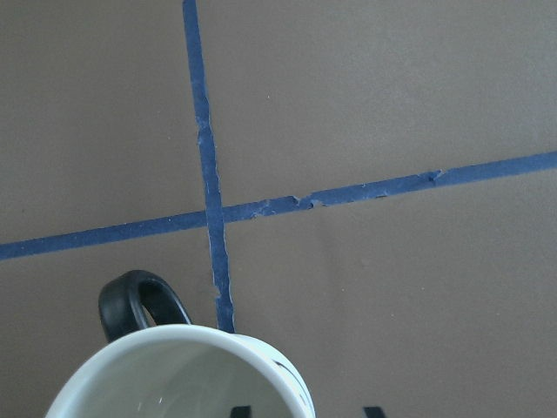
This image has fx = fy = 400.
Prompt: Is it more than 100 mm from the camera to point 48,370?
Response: yes

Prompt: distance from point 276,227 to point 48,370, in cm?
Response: ~15.0 cm

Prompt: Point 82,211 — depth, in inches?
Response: Point 82,211 sits about 9.8 in away.

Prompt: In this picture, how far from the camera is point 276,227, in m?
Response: Point 276,227 sits about 0.236 m away.

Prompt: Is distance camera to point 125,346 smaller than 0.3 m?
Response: yes

